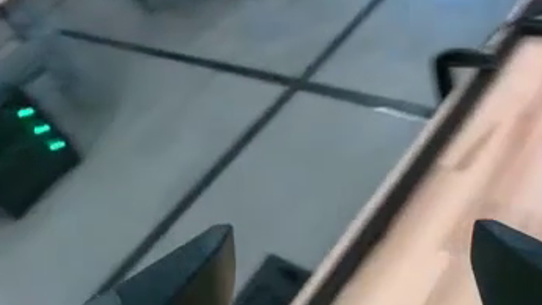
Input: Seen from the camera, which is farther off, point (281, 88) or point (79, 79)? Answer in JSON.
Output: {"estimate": "point (79, 79)"}
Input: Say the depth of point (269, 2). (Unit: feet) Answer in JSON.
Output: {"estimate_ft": 11.0}
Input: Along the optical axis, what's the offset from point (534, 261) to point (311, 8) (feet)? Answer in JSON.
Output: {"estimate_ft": 9.8}
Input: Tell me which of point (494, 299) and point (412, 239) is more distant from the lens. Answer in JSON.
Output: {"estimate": "point (412, 239)"}
